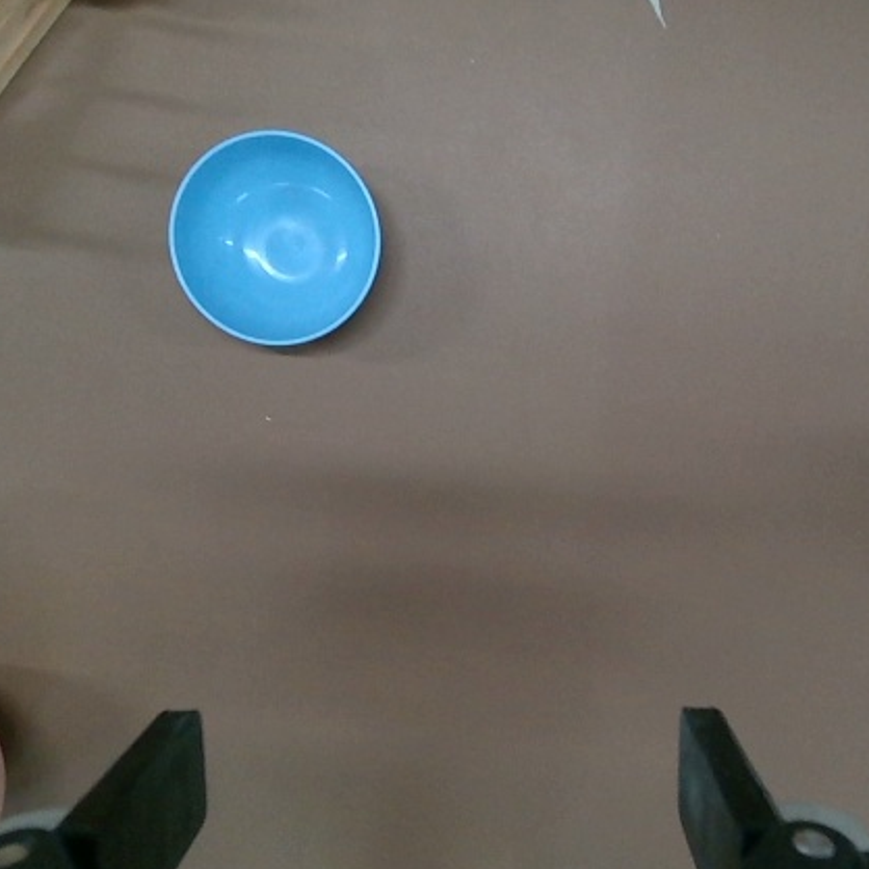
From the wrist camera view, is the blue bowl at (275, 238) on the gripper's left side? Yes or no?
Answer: Yes.
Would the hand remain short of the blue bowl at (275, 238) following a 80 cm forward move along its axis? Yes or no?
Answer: No.
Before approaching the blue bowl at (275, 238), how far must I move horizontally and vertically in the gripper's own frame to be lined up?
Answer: Left 14.0 cm, then up 15.2 cm.
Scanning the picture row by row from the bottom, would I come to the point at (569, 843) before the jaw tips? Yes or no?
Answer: Yes.
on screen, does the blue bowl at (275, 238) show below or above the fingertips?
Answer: Above.
